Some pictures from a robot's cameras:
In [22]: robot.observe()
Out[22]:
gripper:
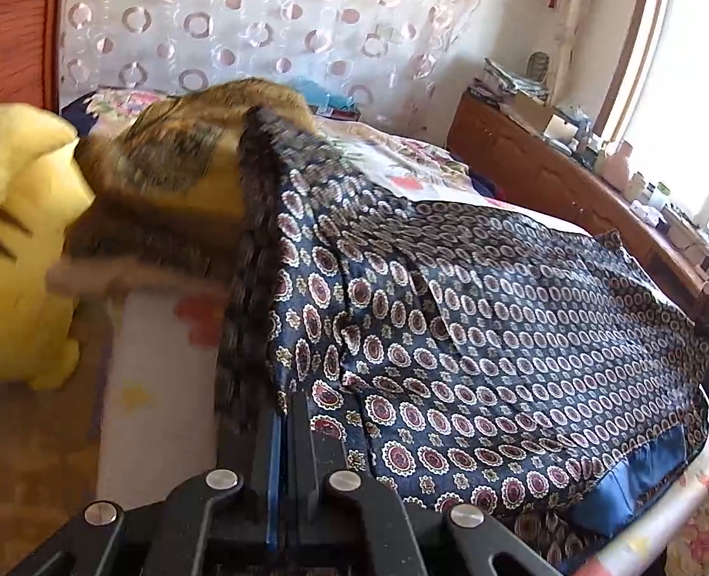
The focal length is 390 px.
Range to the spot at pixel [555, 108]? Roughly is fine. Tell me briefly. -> That's 182cm.
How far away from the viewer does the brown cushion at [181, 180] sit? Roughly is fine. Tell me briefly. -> Approximately 24cm.
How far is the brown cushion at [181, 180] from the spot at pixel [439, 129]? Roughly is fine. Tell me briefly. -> The distance is about 233cm.
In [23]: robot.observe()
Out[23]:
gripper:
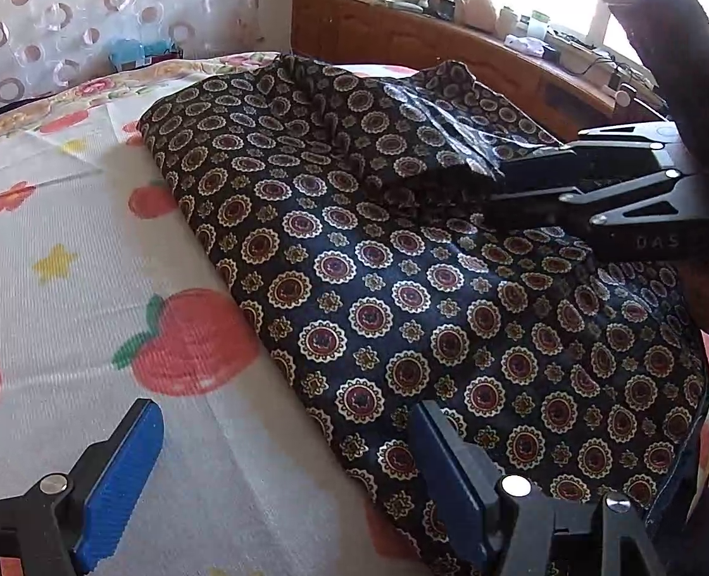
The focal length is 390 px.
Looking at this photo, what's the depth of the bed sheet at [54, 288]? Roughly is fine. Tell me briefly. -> I'd say 13cm.
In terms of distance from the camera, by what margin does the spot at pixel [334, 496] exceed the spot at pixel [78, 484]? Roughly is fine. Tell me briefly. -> The spot at pixel [334, 496] sits 4cm further back.
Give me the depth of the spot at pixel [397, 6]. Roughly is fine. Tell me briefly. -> About 136cm from the camera.
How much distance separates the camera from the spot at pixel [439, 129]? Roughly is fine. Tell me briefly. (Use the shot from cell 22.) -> Approximately 228cm.
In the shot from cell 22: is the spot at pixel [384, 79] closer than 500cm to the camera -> Yes
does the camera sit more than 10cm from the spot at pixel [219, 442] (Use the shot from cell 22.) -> Yes
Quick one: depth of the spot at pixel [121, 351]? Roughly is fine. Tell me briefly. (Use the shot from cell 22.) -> It's roughly 17cm from the lens.
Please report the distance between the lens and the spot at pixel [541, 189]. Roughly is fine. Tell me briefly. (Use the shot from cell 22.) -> That's 167cm.
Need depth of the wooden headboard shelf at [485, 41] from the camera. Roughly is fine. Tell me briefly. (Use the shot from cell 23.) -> 112cm from the camera.
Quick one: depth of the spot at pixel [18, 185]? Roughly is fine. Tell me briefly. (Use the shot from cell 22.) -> I'd estimate 32cm.
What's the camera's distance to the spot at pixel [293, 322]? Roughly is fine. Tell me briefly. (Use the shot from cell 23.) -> Its depth is about 13cm.
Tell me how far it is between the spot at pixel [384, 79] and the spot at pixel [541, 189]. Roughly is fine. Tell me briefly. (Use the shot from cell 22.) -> approx 102cm
